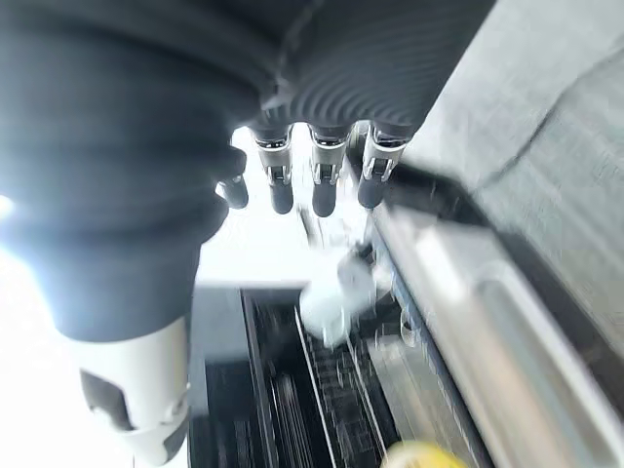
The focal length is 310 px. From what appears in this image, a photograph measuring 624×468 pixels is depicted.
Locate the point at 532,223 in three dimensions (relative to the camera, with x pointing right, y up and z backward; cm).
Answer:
(51.2, 5.8, -67.1)

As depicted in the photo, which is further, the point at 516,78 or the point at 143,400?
the point at 516,78

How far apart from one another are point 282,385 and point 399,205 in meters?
0.333

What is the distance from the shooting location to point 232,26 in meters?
0.048

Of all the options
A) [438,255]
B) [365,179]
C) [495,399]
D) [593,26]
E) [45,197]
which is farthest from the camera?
[593,26]

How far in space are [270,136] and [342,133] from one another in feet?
0.094

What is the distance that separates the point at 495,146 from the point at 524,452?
756mm

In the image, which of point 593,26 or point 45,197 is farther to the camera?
point 593,26

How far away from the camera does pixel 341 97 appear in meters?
0.075

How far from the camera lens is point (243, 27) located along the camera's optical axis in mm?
49

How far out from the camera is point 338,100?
0.077 metres

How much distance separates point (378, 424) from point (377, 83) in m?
0.560

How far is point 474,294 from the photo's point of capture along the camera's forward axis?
10.77 inches

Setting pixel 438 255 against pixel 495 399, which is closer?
pixel 495 399

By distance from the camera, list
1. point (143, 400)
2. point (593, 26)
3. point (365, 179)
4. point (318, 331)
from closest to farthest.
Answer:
1. point (143, 400)
2. point (365, 179)
3. point (318, 331)
4. point (593, 26)

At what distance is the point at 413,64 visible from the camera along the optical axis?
0.222 ft

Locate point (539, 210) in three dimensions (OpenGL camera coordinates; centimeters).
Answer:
(52.0, 8.7, -66.2)

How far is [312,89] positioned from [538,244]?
2.563ft

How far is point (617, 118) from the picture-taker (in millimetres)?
553

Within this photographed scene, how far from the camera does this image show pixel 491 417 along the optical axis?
194 mm

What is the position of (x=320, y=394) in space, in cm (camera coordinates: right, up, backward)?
(3.7, -23.6, -50.5)

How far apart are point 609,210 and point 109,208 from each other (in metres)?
0.797

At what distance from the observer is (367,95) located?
7.5 cm
